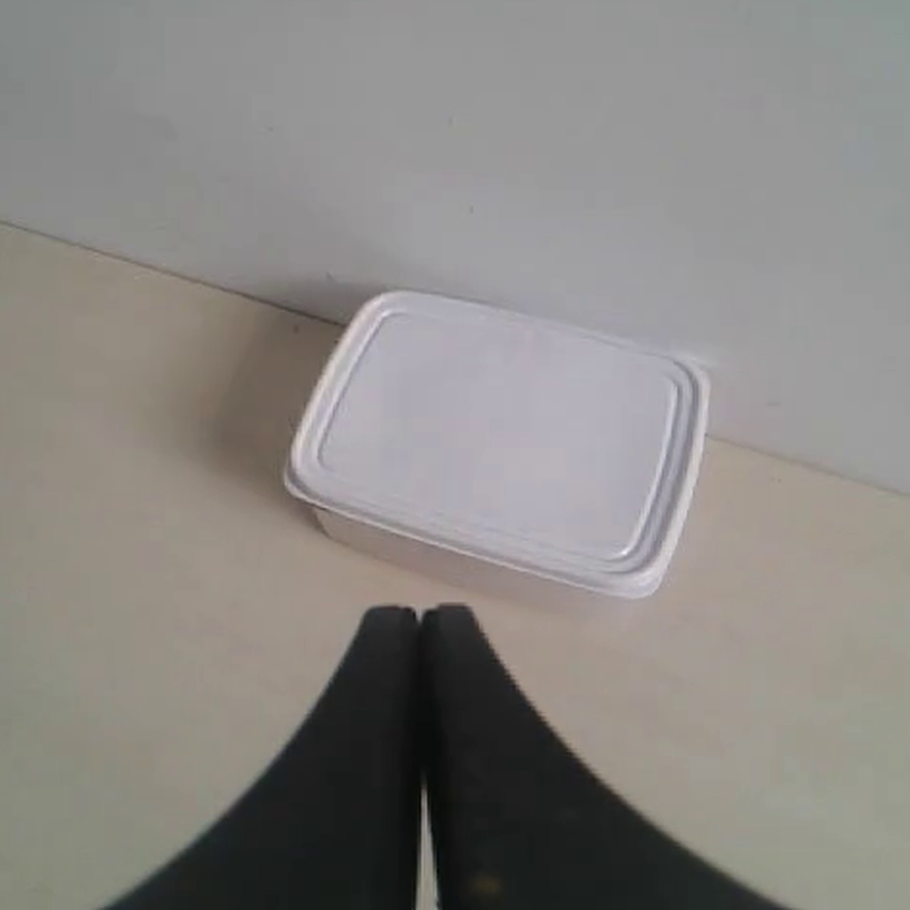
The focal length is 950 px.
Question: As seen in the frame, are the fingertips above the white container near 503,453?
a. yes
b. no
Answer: b

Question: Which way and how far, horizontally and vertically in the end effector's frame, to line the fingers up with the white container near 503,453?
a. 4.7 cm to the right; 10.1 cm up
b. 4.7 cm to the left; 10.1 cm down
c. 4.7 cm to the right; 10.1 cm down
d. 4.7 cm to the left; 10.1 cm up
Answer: c

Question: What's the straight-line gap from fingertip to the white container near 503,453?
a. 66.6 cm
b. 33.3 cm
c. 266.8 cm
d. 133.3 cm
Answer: b

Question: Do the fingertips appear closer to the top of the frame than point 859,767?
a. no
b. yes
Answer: b

